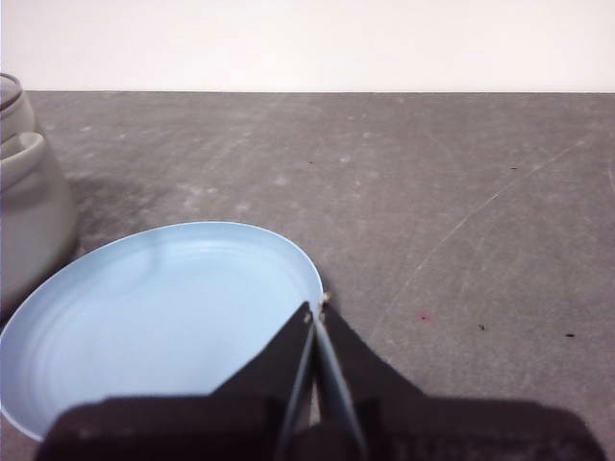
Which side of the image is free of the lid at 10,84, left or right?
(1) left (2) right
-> (2) right
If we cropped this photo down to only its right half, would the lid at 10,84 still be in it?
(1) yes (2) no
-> (2) no
